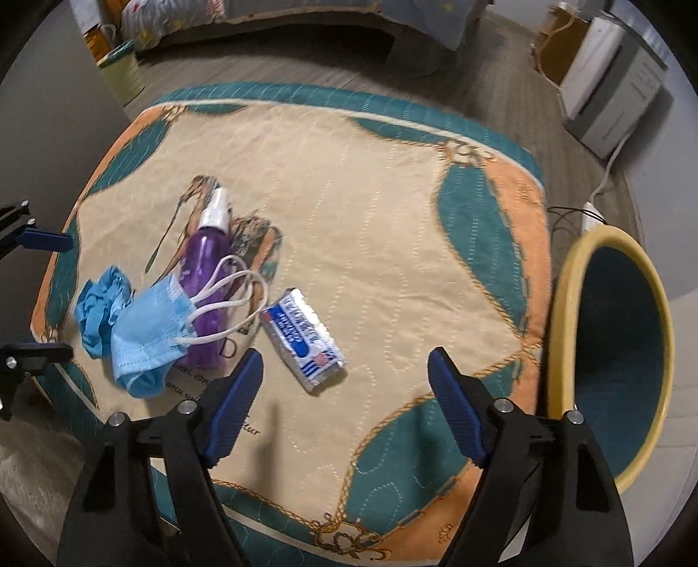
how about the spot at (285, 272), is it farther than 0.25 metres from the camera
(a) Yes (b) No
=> (b)
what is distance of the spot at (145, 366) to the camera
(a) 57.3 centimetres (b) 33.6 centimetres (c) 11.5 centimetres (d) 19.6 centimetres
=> (c)
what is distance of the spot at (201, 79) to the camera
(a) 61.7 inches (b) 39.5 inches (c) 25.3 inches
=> (c)
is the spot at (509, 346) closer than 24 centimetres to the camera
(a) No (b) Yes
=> (b)
